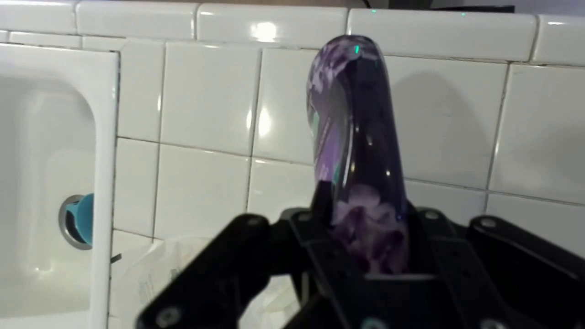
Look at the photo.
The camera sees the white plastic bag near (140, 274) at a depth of 380mm.
